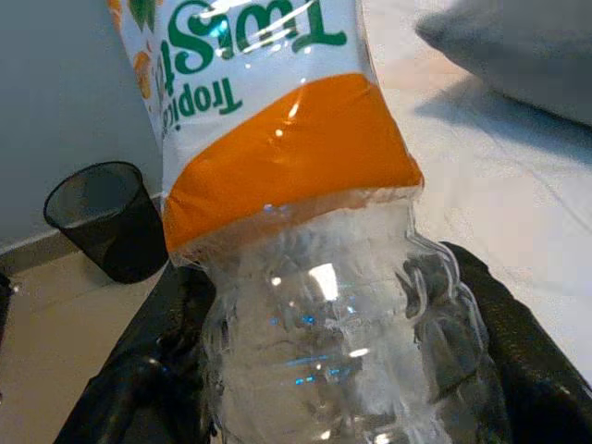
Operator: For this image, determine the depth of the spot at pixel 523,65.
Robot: 306 millimetres
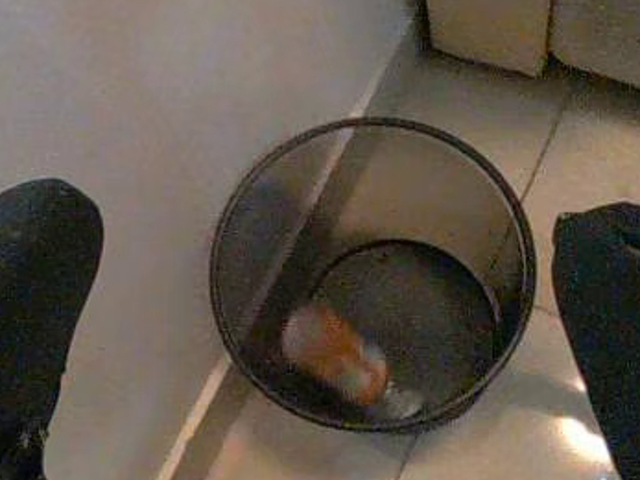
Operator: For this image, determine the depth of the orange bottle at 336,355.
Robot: 774 millimetres
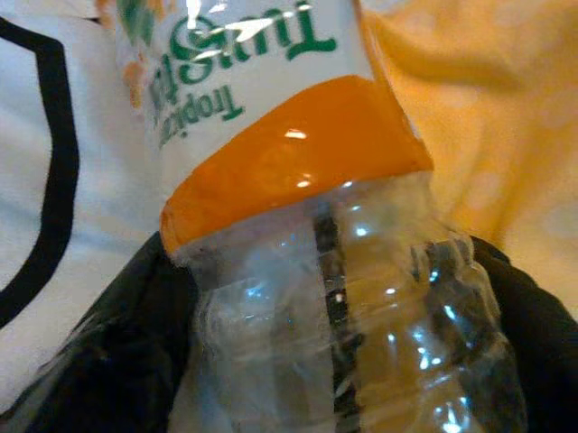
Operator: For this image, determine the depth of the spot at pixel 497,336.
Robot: 66 millimetres
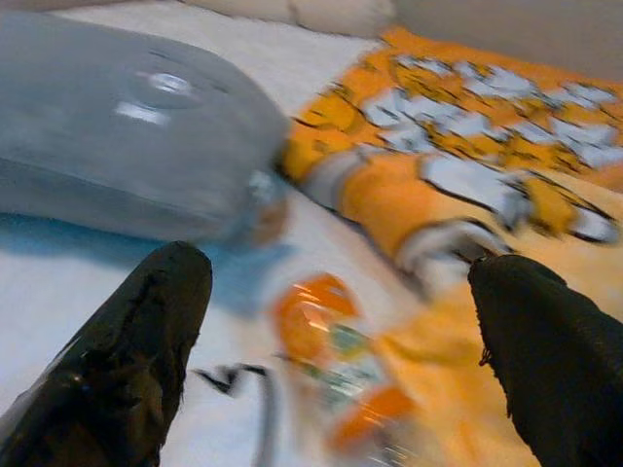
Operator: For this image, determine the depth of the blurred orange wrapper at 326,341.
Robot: 224 millimetres
